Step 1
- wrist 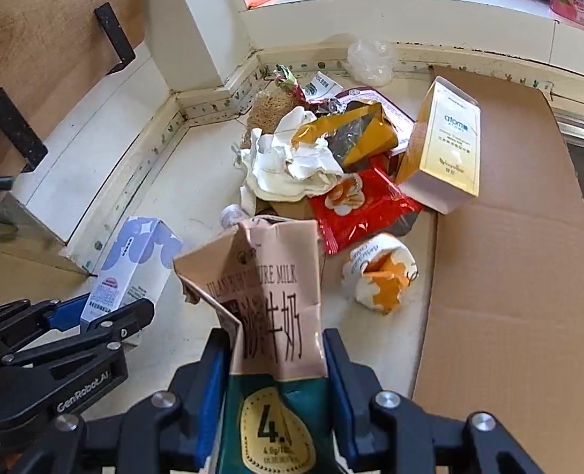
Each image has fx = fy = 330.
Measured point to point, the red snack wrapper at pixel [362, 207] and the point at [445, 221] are 7.5 centimeters apart.
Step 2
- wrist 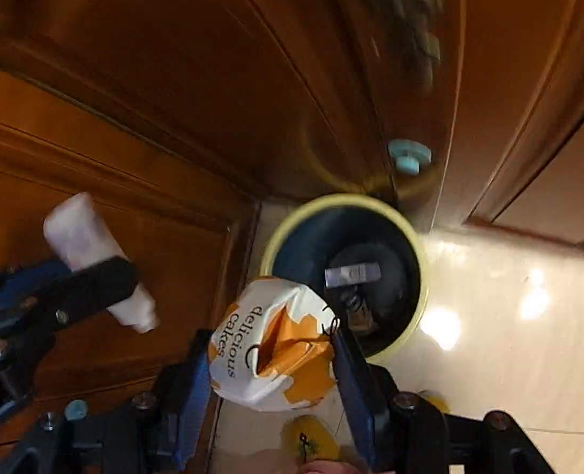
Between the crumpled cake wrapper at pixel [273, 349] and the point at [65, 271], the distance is 10.8 centimeters.
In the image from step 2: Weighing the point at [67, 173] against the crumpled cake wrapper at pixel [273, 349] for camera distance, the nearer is the crumpled cake wrapper at pixel [273, 349].
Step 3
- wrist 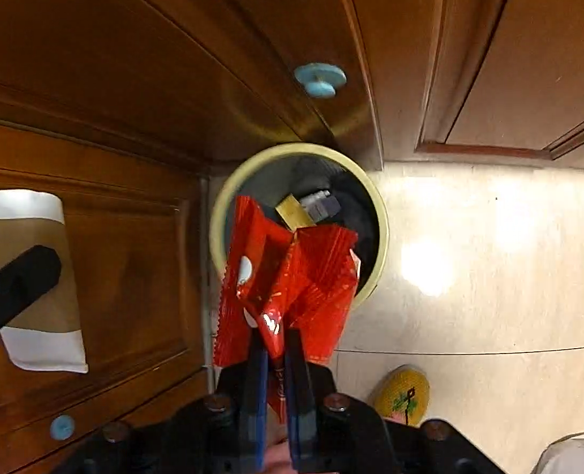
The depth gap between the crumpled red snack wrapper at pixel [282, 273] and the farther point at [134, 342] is 34.3 centimeters.
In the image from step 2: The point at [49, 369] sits 28.6 centimeters from the camera.
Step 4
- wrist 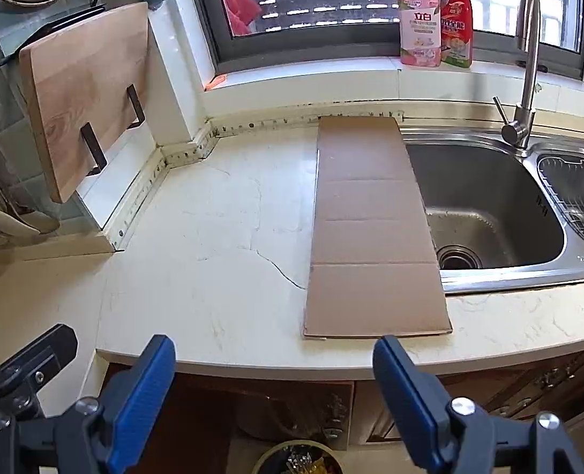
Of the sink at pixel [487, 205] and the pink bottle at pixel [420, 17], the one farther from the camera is the sink.
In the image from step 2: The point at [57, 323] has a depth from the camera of 9.1 centimeters.
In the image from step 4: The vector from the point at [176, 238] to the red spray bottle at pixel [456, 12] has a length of 74.0 centimeters.
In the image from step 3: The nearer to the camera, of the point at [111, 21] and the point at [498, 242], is the point at [111, 21].
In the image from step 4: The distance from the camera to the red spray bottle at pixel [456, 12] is 52.5 centimeters.
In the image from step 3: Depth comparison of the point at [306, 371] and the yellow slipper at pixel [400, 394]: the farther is the yellow slipper at pixel [400, 394].
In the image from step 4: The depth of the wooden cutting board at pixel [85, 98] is 36.1 centimeters.
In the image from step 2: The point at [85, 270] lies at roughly 11.1 centimeters from the camera.
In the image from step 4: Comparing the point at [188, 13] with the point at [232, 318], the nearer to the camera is the point at [232, 318].
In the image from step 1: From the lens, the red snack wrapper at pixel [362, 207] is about 24.2 centimeters away.
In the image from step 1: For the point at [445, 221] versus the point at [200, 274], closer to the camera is the point at [200, 274].
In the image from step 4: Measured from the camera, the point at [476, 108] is 64.1 centimeters away.
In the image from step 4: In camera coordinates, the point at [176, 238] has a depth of 50.5 centimeters.
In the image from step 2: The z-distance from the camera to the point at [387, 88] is 17.8 centimeters.
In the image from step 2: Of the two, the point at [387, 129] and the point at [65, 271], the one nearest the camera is the point at [65, 271].
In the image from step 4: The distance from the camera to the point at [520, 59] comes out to 62.8 centimeters.
